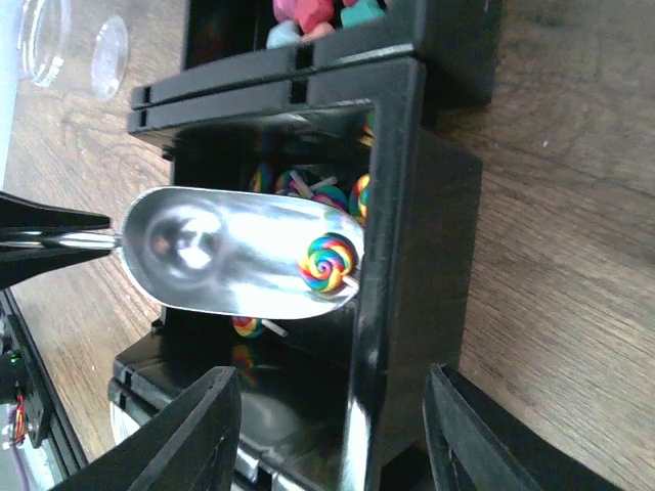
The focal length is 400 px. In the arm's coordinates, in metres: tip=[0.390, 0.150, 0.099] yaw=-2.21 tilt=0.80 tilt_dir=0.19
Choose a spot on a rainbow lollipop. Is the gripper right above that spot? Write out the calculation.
Rainbow lollipop: at (331, 260)
Going straight down, the gripper lands at: (350, 382)
Gap right in the image ≈ -0.040 m
Gap up in the image ≈ 0.032 m
Image right, in the arm's axes = (cos(yaw), sin(yaw)) = (cos(-2.21), sin(-2.21)) = (-0.597, -0.803)
Image up, in the arm's axes = (-sin(yaw), cos(yaw)) = (0.803, -0.597)
Move = gap right × image right + gap up × image up = -0.040 × (-0.597, -0.803) + 0.032 × (0.803, -0.597) = (0.050, 0.013) m
New position = tip + move = (0.390, 0.150) + (0.050, 0.013) = (0.440, 0.163) m
Length of the move = √(0.050² + 0.013²) = 0.052 m
Lined up (within 0.02 m)? 0.052 ≥ 0.02, so no
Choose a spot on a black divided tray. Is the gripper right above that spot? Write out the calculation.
Black divided tray: at (448, 35)
Going straight down, the gripper lands at: (350, 382)
Gap right in the image ≈ 0.024 m
Gap up in the image ≈ 0.088 m
Image right, in the arm's axes = (cos(yaw), sin(yaw)) = (cos(-2.21), sin(-2.21)) = (-0.597, -0.803)
Image up, in the arm's axes = (-sin(yaw), cos(yaw)) = (0.803, -0.597)
Move = gap right × image right + gap up × image up = 0.024 × (-0.597, -0.803) + 0.088 × (0.803, -0.597) = (0.056, -0.072) m
New position = tip + move = (0.390, 0.150) + (0.056, -0.072) = (0.446, 0.078) m
Length of the move = √(0.056² + (-0.072)²) = 0.091 m
Lined up (within 0.02 m)? 0.091 ≥ 0.02, so no
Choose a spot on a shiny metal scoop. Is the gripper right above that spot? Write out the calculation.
Shiny metal scoop: at (210, 251)
Going straight down, the gripper lands at: (350, 382)
Gap right in the image ≈ -0.104 m
Gap up in the image ≈ 0.038 m
Image right, in the arm's axes = (cos(yaw), sin(yaw)) = (cos(-2.21), sin(-2.21)) = (-0.597, -0.803)
Image up, in the arm's axes = (-sin(yaw), cos(yaw)) = (0.803, -0.597)
Move = gap right × image right + gap up × image up = -0.104 × (-0.597, -0.803) + 0.038 × (0.803, -0.597) = (0.093, 0.061) m
New position = tip + move = (0.390, 0.150) + (0.093, 0.061) = (0.483, 0.211) m
Length of the move = √(0.093² + 0.061²) = 0.111 m
Lined up (within 0.02 m)? 0.111 ≥ 0.02, so no
